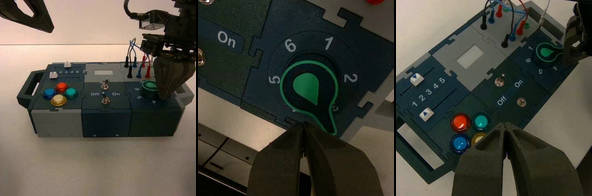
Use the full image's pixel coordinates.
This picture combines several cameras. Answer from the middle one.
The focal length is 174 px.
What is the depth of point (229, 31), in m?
0.14
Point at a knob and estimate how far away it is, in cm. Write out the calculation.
Position in the image: (308, 92)
Opposite edges: (281, 95), (336, 97)
Size in pixels = sqrt((336 - 281)**2 + (97 - 95)**2) = 55 px
Physical size ~ 3.9 cm
Distance = focal length * physical size / size in pixels = 174 * 3.9 / 55 = 12.3 cm
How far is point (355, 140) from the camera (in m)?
0.27
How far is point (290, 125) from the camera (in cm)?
16.6
